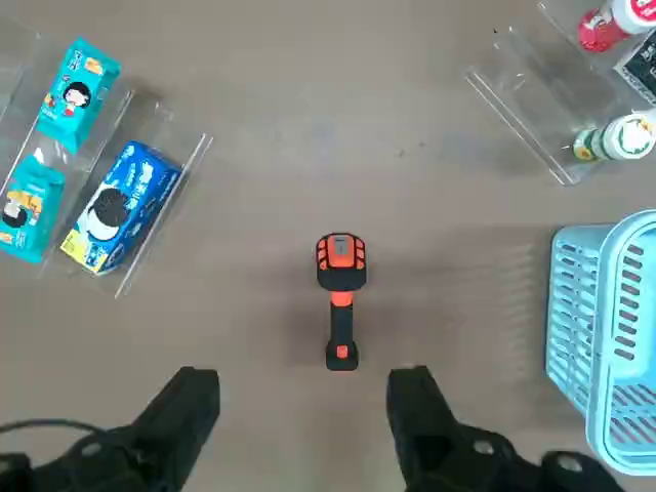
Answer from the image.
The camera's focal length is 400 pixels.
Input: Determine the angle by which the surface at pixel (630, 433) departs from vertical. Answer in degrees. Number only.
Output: 7
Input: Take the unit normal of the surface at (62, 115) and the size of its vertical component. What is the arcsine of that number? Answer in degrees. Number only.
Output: 85
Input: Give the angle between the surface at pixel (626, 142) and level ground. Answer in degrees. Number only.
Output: 13
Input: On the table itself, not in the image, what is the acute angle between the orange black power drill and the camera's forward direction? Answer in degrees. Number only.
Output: 2
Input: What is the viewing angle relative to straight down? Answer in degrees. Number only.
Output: 8
